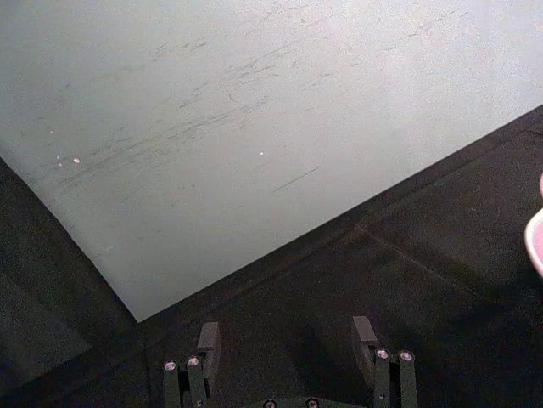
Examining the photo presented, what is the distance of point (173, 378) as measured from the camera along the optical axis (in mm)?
146

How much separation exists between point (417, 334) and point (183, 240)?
54.8cm

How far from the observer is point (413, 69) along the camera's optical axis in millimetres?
791

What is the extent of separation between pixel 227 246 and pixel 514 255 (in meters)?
0.565

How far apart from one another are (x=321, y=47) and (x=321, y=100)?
0.109 metres

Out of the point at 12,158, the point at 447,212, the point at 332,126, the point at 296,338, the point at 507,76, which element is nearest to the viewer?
the point at 296,338

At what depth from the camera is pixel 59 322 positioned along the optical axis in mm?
595

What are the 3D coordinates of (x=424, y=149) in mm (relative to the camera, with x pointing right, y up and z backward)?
(398, 130, -874)

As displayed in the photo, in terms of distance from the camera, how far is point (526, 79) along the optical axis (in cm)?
92.1

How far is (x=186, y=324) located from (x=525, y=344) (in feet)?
1.053

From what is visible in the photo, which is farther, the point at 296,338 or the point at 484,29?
the point at 484,29

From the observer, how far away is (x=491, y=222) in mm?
351

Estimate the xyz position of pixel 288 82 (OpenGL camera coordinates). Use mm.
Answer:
(32, 244, -698)

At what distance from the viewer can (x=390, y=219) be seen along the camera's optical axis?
1.353ft

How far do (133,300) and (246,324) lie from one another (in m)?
0.474

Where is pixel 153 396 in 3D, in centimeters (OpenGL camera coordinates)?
(-11.4, -18.9, -31.7)

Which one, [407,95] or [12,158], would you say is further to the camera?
[407,95]

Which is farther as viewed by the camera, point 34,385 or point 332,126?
point 332,126

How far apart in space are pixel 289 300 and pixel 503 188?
0.924 ft

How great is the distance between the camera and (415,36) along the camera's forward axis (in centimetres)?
76.7

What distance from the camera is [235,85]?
664 millimetres

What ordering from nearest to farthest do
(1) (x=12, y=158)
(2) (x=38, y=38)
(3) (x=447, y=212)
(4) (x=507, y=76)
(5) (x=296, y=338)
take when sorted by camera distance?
(5) (x=296, y=338) < (3) (x=447, y=212) < (2) (x=38, y=38) < (1) (x=12, y=158) < (4) (x=507, y=76)

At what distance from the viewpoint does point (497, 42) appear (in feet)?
2.789
